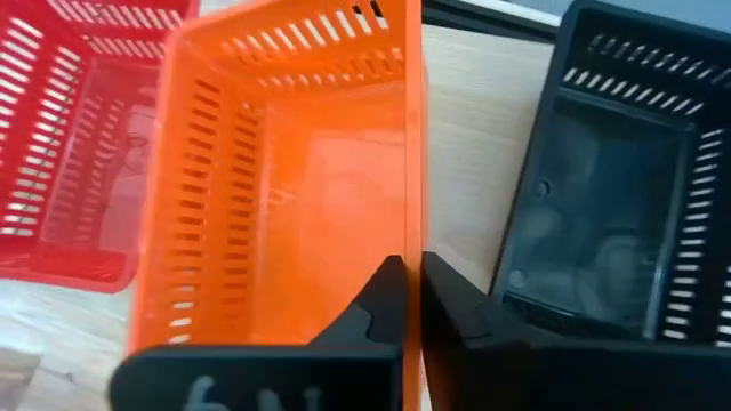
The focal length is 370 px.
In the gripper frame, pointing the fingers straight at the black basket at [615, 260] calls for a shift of 14.1 cm right and 5.4 cm down.
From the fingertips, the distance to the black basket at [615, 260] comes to 18.4 cm.
